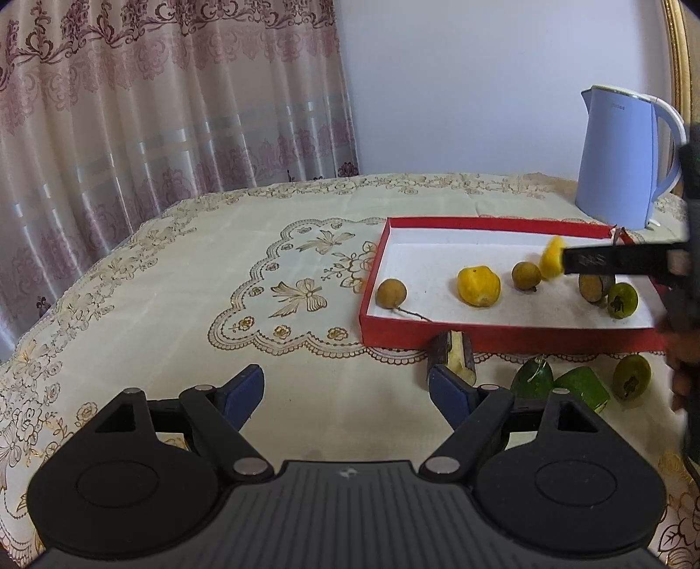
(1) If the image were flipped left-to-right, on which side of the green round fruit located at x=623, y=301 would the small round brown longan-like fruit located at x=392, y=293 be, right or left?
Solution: Right.
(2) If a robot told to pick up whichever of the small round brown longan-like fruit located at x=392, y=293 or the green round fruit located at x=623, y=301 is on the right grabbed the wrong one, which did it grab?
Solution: The small round brown longan-like fruit.
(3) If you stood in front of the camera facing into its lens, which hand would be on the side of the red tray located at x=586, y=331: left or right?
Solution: Left.
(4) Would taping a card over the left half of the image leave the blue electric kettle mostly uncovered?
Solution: Yes.
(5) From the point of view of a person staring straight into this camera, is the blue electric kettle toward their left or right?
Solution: Left.
